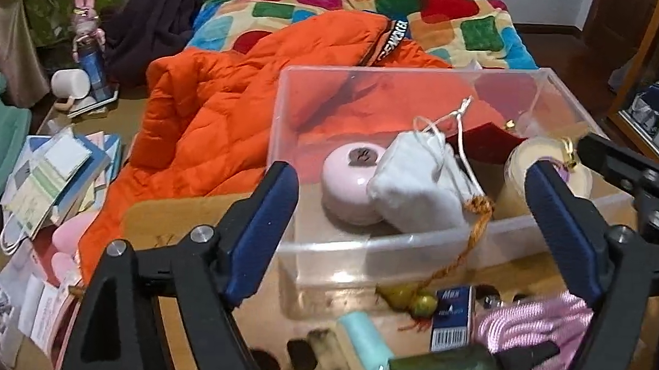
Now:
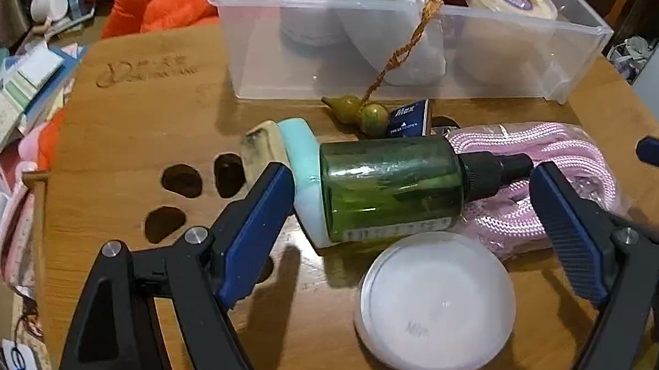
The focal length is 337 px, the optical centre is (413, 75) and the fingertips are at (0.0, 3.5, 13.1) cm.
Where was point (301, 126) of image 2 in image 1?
[364, 321]
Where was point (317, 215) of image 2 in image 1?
out of view
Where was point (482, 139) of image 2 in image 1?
[517, 325]
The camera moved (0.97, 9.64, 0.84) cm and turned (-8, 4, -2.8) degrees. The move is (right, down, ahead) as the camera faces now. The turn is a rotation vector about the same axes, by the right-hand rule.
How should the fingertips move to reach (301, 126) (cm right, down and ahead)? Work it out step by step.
Same point in image 1: (364, 321)
Lens distortion: too large to triangulate
Depth by eye ≈ 17.2 cm
Right of the camera ≈ -6.0 cm
Down from the camera ≈ 2.7 cm
From the fingertips = (right, down, depth) - fingertips = (-6.0, 2.7, 17.2) - (0.0, 3.5, 13.1) = (-6.0, -0.8, 4.1) cm
Between the fingers? no
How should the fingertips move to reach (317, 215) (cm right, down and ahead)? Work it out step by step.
Same point in image 1: out of view, so can't triangulate
Depth by eye ≈ 13.9 cm
Right of the camera ≈ -4.3 cm
Down from the camera ≈ 6.3 cm
From the fingertips = (right, down, depth) - fingertips = (-4.3, 6.3, 13.9) - (0.0, 3.5, 13.1) = (-4.3, 2.8, 0.8) cm
Between the fingers? no
